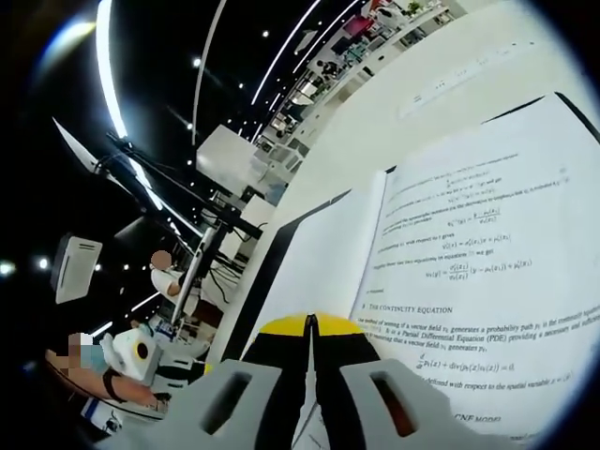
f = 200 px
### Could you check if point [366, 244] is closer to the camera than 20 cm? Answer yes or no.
Yes

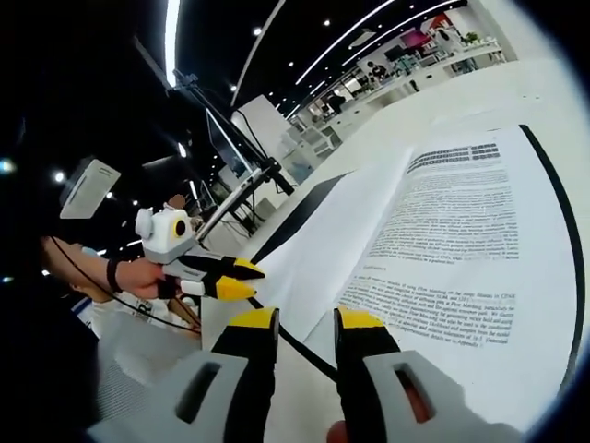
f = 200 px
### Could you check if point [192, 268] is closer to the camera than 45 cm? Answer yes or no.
Yes

